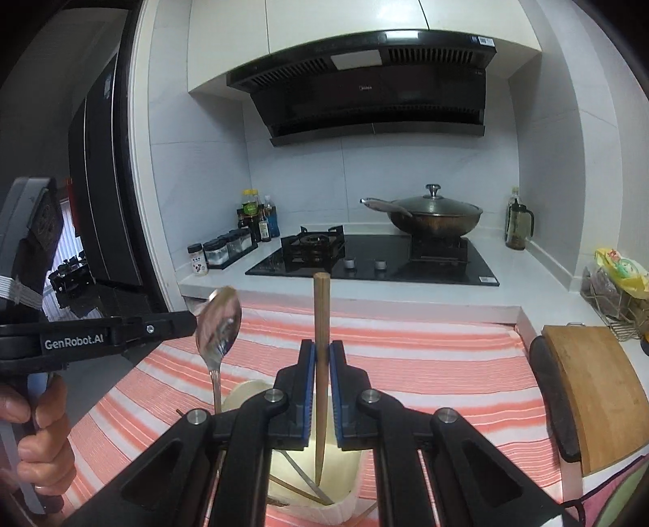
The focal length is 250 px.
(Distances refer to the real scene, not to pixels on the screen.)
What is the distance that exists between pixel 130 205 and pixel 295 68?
713 millimetres

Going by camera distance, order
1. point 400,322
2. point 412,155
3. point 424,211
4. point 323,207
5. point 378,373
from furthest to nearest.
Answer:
point 323,207
point 412,155
point 424,211
point 400,322
point 378,373

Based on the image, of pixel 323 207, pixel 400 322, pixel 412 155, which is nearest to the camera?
pixel 400 322

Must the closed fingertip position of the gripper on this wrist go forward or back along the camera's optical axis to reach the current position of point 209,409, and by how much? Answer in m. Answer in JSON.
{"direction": "forward", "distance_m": 0.239}

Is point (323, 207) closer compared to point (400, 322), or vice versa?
point (400, 322)

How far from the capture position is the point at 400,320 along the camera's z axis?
0.53 metres

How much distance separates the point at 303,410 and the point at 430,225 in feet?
2.13

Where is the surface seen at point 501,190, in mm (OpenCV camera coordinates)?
(761, -378, 790)

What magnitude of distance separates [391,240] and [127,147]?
100.7cm

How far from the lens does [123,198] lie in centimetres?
61.9

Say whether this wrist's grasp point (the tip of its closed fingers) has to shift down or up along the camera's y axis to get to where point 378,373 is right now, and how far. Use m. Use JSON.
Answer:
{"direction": "down", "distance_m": 0.129}

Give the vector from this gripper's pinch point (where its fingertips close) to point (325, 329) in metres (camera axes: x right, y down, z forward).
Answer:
(0.002, -0.013, -0.012)

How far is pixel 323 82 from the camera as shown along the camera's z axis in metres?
0.68

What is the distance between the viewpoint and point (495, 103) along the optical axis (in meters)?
0.64

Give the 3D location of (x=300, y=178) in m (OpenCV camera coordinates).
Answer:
(-0.092, -0.470, 1.078)

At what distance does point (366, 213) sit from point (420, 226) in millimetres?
451

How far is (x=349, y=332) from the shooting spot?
0.53m

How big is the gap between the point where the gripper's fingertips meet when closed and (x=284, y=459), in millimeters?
266

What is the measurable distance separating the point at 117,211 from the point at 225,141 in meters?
0.56

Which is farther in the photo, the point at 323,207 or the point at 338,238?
the point at 323,207

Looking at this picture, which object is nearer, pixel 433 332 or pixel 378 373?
pixel 378 373

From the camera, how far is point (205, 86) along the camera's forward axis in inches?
26.39

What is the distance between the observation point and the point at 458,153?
804 mm

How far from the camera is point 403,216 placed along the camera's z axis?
0.64 meters

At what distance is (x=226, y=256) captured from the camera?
0.89m

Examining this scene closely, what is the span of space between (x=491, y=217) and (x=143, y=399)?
130.5 cm

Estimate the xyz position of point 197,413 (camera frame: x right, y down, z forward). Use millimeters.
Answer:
(-40, 43, 65)
